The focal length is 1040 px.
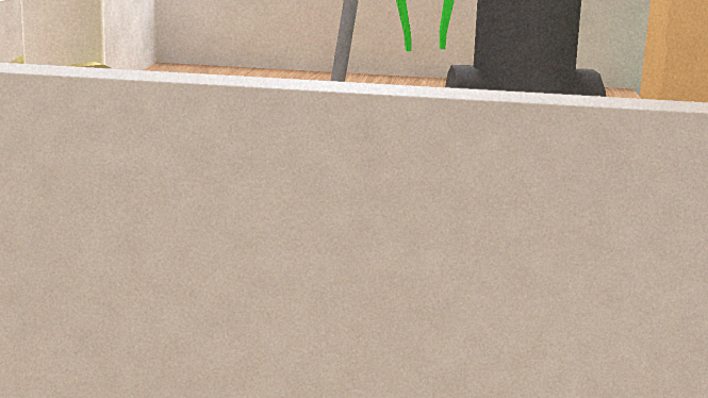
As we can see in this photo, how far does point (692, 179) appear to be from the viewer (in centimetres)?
36.8

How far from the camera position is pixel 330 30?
190.4cm

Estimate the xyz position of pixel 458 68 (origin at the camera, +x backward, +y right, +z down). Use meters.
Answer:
(-0.689, 0.069, -0.086)

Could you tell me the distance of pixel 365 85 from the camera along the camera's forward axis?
387mm

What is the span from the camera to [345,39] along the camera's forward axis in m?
0.832

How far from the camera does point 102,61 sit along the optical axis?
1.076 m

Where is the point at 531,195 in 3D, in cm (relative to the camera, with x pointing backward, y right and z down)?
(-37.6, 6.4, -0.1)

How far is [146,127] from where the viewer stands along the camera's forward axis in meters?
0.386

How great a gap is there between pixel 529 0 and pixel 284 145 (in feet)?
1.060

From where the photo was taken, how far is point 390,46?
1.900 metres

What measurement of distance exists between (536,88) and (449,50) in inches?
48.77

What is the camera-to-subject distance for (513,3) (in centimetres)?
65.9

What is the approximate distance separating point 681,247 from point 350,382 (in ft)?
0.439

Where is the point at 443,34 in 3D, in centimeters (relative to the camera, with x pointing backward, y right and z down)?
(-144.0, 12.3, -22.7)

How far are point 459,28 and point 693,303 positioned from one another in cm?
153.7

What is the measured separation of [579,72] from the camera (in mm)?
690
